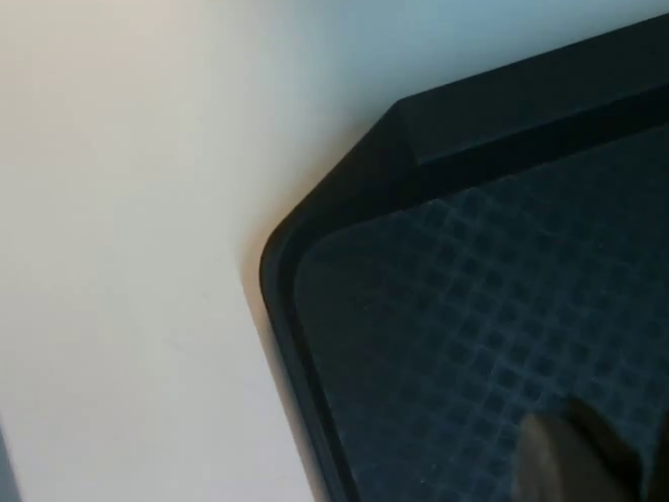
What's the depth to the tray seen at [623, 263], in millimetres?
356
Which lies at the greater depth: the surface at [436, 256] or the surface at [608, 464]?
surface at [436, 256]
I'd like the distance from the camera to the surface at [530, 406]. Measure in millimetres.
352
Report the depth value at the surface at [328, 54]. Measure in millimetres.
352
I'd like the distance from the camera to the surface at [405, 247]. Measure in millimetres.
346
